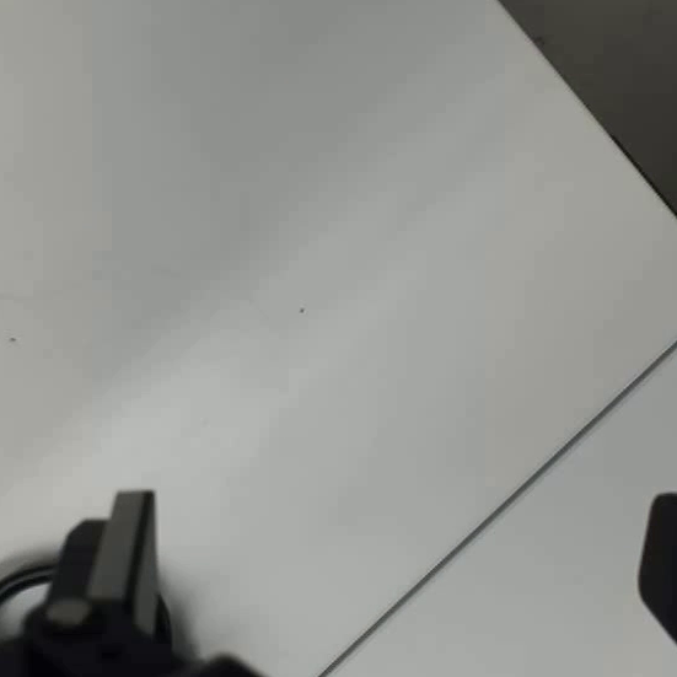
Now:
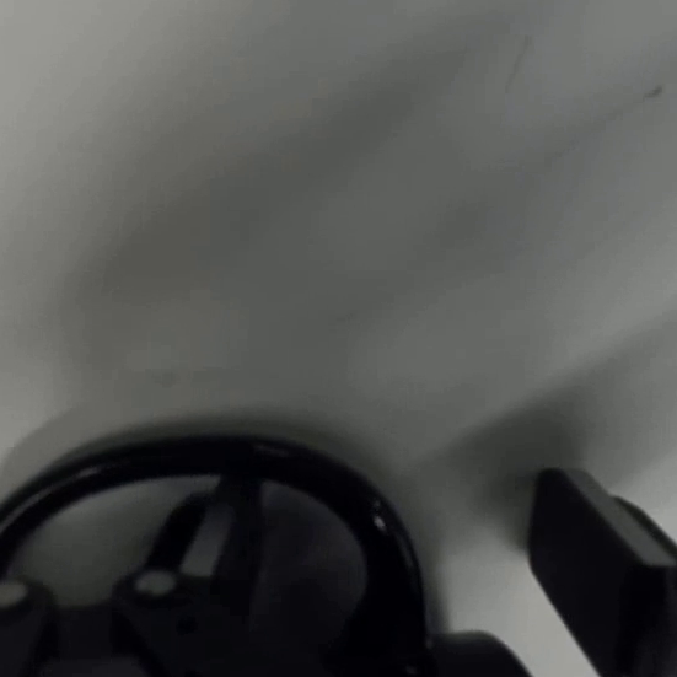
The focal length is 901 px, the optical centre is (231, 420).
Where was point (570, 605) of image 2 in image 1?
on the gripper
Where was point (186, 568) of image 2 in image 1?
on the gripper
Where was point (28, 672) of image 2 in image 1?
on the gripper
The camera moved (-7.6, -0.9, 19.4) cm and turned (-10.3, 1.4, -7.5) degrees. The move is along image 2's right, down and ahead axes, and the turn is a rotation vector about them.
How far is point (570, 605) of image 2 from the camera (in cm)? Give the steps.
Same point in image 1: it moves with the camera, so can't triangulate
Depth ≈ 15.1 cm
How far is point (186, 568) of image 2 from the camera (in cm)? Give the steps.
Same point in image 1: it moves with the camera, so can't triangulate
Depth ≈ 13.0 cm
